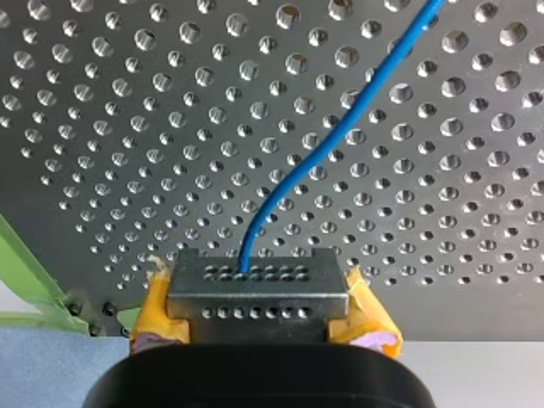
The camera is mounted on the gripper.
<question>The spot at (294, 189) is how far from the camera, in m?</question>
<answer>Close to 0.269 m.</answer>
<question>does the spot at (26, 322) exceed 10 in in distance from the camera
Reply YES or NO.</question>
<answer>YES.</answer>
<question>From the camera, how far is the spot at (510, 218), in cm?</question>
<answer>I'd estimate 26.5 cm.</answer>
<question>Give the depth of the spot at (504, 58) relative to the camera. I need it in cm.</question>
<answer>That's 20.5 cm.</answer>
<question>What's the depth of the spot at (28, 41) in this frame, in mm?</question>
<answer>Approximately 222 mm.</answer>
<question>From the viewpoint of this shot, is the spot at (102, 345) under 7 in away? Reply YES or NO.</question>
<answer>NO.</answer>
